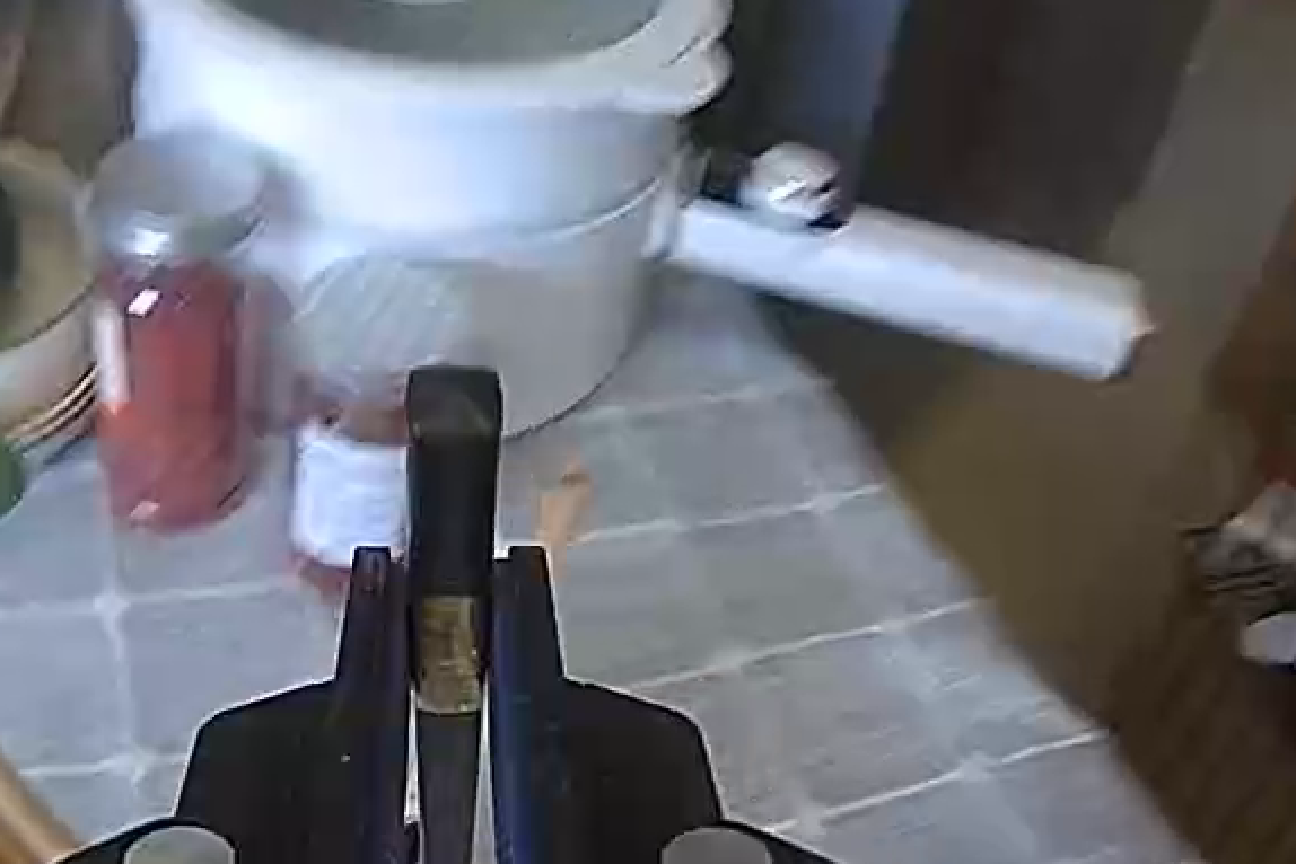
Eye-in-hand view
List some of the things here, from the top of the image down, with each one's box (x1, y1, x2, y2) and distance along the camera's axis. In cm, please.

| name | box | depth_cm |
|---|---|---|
| glass jar | [86, 133, 269, 532] | 45.3 |
| glass jar | [289, 257, 481, 598] | 45.6 |

